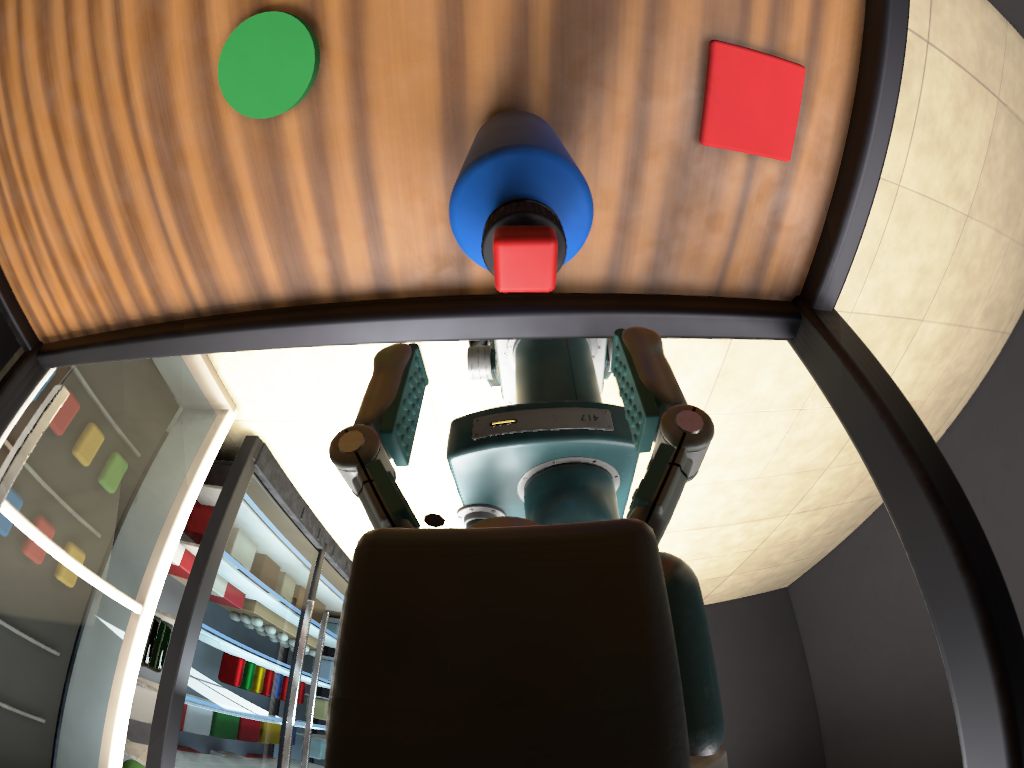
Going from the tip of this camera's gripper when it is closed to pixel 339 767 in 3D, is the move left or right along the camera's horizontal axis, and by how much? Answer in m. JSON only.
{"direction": "left", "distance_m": 0.016}

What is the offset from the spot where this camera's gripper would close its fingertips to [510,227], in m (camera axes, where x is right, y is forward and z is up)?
(-0.002, 0.020, 0.049)

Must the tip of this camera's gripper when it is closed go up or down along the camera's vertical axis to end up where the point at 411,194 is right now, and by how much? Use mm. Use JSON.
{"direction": "up", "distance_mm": 149}

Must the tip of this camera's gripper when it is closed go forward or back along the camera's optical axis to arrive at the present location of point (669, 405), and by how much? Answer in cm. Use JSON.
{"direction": "back", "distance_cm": 2.6}

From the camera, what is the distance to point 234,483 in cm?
165.6

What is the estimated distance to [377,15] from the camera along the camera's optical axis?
208 millimetres

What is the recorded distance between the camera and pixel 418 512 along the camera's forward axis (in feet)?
7.719

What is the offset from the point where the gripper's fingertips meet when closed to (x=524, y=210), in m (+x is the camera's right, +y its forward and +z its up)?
(0.003, 0.020, 0.056)

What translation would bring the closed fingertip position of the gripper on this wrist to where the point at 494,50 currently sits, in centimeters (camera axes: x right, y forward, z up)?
(-1.4, 11.3, 23.2)

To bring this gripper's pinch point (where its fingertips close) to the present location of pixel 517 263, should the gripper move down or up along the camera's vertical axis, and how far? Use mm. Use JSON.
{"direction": "up", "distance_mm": 36}

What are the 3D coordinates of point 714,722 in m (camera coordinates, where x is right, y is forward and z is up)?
(0.026, 0.038, -0.044)

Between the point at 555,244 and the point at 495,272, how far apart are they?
0.023m

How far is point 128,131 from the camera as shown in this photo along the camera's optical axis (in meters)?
0.227

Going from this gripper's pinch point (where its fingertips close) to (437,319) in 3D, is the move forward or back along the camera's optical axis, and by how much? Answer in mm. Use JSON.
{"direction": "forward", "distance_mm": 244}

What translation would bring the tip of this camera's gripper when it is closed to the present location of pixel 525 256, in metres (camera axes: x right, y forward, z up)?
(0.003, 0.017, 0.038)

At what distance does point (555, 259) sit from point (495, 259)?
0.020 metres

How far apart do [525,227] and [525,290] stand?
0.074 feet

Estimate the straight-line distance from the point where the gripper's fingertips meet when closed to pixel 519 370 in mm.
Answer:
723

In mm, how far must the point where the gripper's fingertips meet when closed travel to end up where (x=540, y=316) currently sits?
250

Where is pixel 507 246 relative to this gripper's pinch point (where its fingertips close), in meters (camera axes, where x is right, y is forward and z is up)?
(-0.003, 0.014, 0.040)
